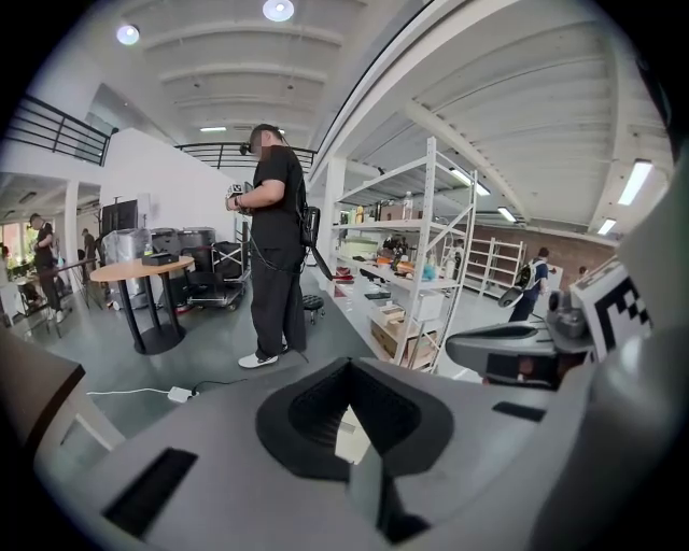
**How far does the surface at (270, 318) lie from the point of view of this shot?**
0.974 metres

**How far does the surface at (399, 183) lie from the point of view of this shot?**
1.343 metres

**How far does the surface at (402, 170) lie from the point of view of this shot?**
1.049 metres

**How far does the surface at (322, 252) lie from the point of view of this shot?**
2.752 metres

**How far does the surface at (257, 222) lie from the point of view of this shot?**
0.857 metres

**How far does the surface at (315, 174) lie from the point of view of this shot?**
3.457 metres

